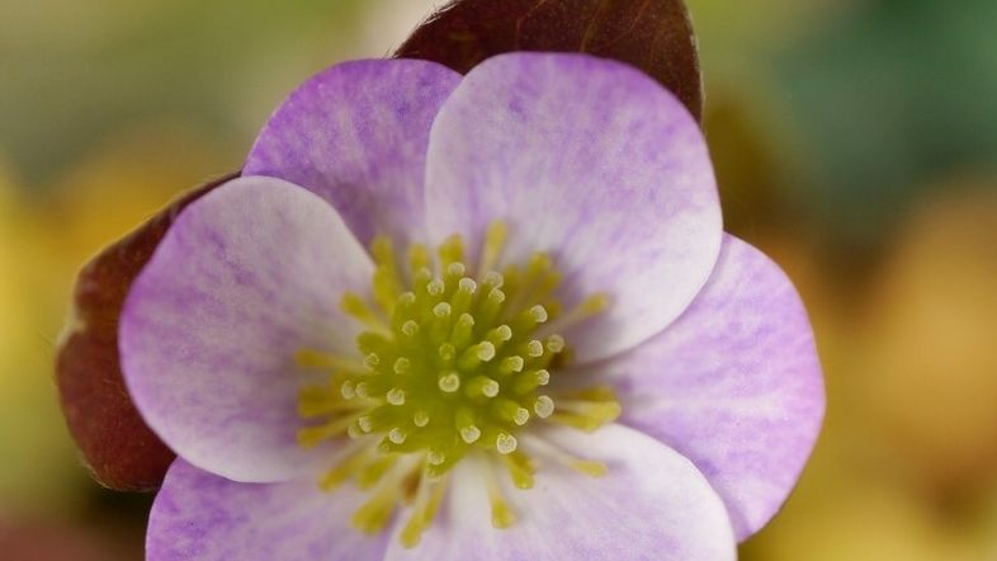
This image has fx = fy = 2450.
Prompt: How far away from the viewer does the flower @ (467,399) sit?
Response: Estimated at 8.9 centimeters.

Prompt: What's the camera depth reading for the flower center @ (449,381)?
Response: Approximately 8.8 centimeters.

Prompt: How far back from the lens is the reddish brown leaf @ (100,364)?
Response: Looks like 8.3 centimeters.

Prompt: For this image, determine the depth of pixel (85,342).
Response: Maybe 8.2 centimeters.

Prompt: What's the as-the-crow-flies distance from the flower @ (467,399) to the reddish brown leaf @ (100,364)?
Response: Best guess: 1.4 centimeters.

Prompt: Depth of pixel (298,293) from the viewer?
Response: I'd say 8.6 centimeters.

